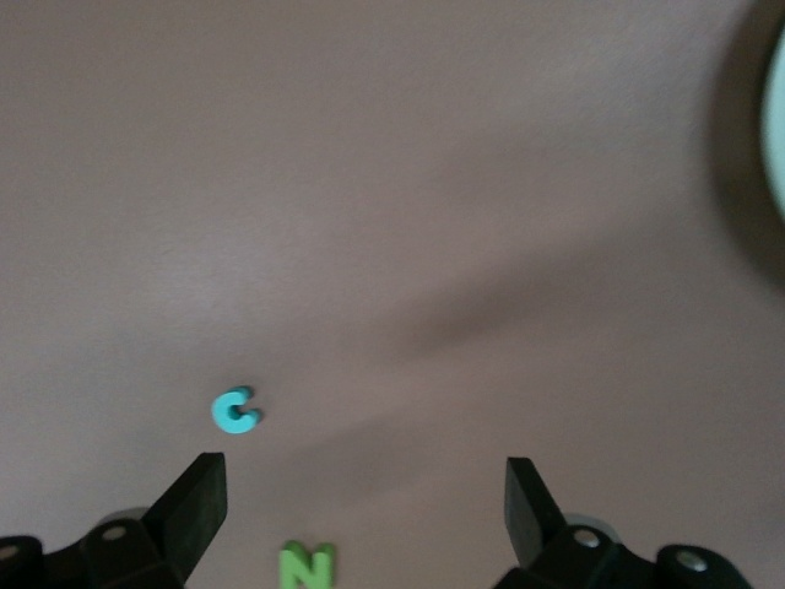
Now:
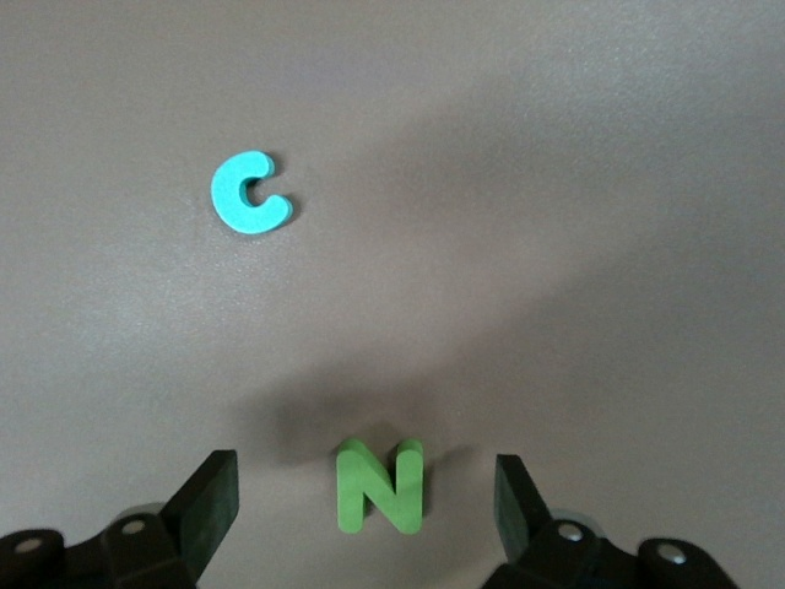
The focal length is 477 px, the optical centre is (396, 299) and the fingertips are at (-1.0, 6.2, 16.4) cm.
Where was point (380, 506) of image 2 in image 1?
[304, 582]
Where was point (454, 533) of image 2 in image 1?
out of view
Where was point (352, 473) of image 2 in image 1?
[287, 563]
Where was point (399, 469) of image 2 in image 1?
[315, 563]
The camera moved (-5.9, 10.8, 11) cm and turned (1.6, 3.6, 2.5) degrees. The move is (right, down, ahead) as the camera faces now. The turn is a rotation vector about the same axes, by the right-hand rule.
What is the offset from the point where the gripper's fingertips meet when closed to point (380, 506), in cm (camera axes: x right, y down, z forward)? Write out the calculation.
Match in image 1: (304, 582)
Lens distortion: small
With the camera's turn undone = (304, 582) rotated by (-1.6, -3.6, -2.5) degrees = (284, 609)
Parallax in y = 609 - 506 = 103 px
Pixels from centre = 609 - 299 = 310 px
Depth = (focal length × move down - pixels from centre × move ahead) / parallax = (477 × 10.8 - 310 × 11) / 103 = (5151.6 - 3410) / 103 = 1741.6 / 103 = 16.9 cm
Right of the camera = (x - centre x) × depth / focal length = (380 - 396) × 16.9 / 477 = -0.6 cm
Down from the camera = (y - centre y) × depth / focal length = (506 - 299) × 16.9 / 477 = 7.3 cm
From the fingertips = (right, down, depth) - fingertips = (-0.6, 7.3, 16.9) - (-1.0, 6.2, 16.4) = (0.4, 1.1, 0.5) cm
If I closed now, would that point be between the fingertips? maybe
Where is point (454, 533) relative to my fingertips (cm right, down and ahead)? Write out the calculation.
Match in image 1: out of view, so can't triangulate
Depth ≈ 17.3 cm
Right of the camera = (x - centre x) × depth / focal length = (454 - 396) × 17.3 / 477 = 2.1 cm
Down from the camera = (y - centre y) × depth / focal length = (533 - 299) × 17.3 / 477 = 8.5 cm
From the fingertips = (right, down, depth) - fingertips = (2.1, 8.5, 17.3) - (-1.0, 6.2, 16.4) = (3.1, 2.3, 0.9) cm
If I closed now, would that point be between the fingertips? no
